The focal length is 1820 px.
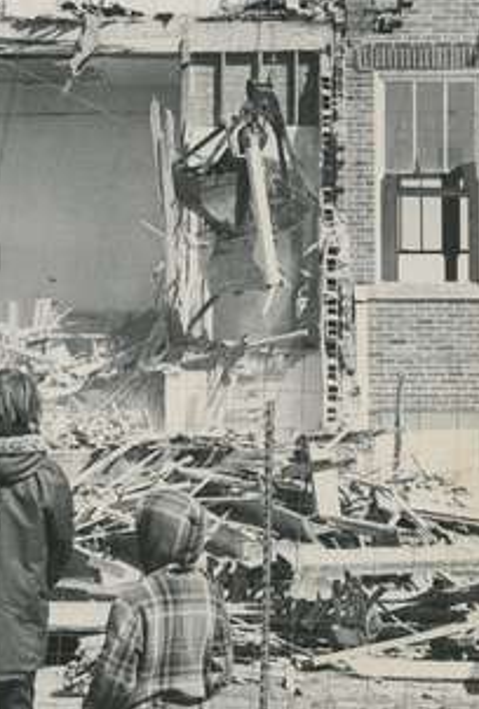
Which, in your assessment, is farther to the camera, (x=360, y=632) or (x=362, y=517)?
(x=362, y=517)

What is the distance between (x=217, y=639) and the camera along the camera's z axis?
21.2ft

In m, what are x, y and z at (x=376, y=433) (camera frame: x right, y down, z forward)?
(1.30, 0.74, 17.53)

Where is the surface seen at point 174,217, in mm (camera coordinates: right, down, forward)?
(-685, -1460, 19367)

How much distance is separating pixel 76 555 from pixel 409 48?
8587 millimetres

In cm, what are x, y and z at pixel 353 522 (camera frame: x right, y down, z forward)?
(90, 132, 1461)

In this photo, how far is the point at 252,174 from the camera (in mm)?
18944

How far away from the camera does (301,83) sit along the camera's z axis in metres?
19.4

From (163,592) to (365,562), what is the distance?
7.11 meters

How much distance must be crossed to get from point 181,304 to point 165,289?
0.26m

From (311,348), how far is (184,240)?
6.04 ft

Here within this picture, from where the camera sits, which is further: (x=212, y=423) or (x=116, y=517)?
(x=212, y=423)

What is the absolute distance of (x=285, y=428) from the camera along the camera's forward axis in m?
18.5

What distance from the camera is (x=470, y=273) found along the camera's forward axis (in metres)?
20.1

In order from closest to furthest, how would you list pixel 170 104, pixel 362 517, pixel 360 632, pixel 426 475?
pixel 360 632, pixel 362 517, pixel 426 475, pixel 170 104

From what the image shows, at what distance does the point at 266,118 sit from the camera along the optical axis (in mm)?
19171

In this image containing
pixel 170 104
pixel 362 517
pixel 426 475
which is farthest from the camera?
pixel 170 104

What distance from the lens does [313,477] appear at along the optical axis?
15194 mm

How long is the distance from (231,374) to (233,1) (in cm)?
484

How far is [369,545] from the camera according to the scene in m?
14.5

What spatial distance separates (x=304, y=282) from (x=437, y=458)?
236 centimetres

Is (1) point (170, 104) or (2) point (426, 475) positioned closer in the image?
(2) point (426, 475)

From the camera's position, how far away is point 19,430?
6.86m
